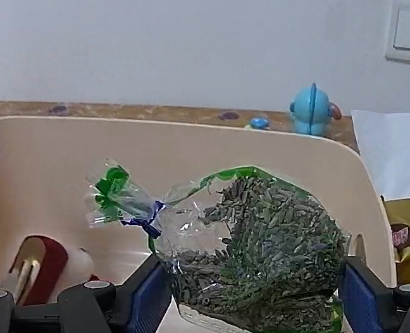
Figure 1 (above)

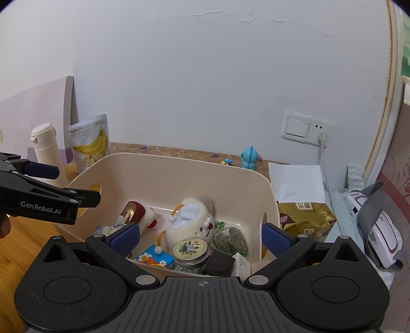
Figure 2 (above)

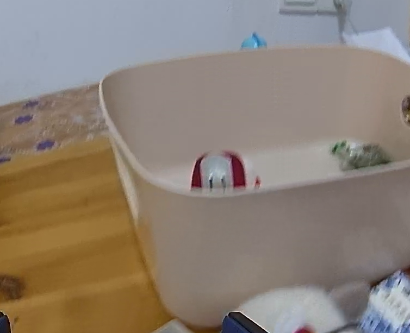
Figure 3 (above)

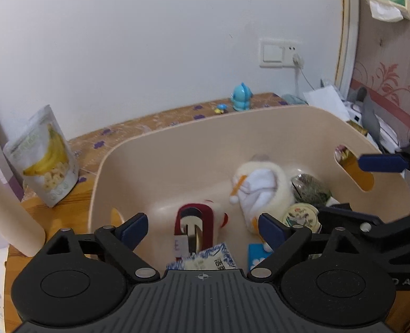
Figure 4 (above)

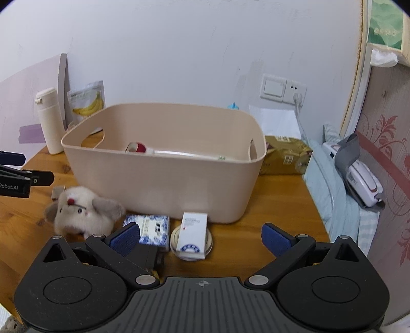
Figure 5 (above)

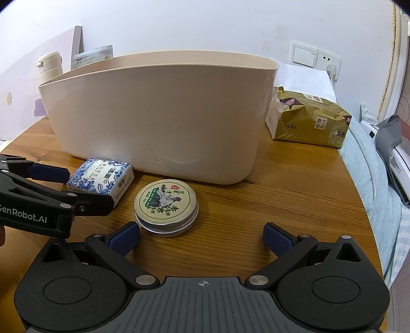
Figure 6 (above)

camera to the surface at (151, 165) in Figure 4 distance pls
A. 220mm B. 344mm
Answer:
A. 220mm
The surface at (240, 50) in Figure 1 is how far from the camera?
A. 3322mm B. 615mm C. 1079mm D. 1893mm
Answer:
B. 615mm
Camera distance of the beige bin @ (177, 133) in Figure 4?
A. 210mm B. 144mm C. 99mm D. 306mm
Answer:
A. 210mm
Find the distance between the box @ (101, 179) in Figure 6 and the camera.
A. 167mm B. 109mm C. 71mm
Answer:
A. 167mm
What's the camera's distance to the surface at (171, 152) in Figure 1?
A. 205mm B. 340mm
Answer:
B. 340mm
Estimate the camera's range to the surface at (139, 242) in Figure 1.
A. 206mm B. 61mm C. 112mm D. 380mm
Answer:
D. 380mm
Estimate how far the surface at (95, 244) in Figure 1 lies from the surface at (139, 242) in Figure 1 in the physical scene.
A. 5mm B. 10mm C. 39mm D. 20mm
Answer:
C. 39mm
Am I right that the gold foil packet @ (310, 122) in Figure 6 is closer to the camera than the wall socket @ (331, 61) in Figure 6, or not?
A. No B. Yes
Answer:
B. Yes
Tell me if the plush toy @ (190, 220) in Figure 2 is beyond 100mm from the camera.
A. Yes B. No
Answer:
A. Yes
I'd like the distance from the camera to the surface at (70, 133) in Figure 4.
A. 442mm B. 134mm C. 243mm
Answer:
A. 442mm
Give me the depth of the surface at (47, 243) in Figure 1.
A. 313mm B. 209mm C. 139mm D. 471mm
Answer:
A. 313mm
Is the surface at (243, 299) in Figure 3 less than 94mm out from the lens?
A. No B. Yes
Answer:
A. No
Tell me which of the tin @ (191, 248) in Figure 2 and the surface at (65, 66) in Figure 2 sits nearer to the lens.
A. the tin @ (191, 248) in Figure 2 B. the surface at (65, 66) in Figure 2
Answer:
A. the tin @ (191, 248) in Figure 2
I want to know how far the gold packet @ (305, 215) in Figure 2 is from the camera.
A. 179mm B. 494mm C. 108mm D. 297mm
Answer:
D. 297mm
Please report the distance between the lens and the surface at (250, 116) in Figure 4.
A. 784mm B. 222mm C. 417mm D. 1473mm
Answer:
B. 222mm
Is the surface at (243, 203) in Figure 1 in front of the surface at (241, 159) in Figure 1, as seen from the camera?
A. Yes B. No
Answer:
A. Yes
